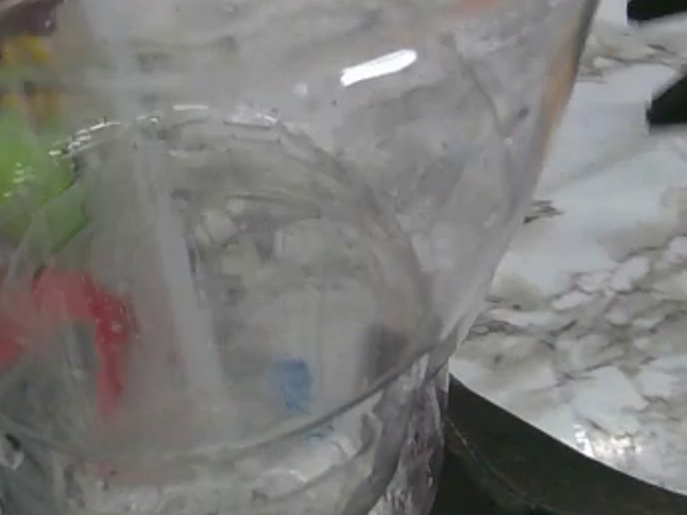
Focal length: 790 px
| depth at the spot at pixel [489, 427] | 9.7 centimeters. |
| dist the spot at pixel [637, 367] to the spot at pixel [595, 319] | 3.5 centimeters. |
| 3D dist the spot at pixel [609, 87] to the spot at pixel [621, 163] | 6.4 centimeters. |
| the spot at pixel [609, 87] range from camera | 57.0 centimeters. |
| the spot at pixel [621, 163] camera depth | 54.0 centimeters. |
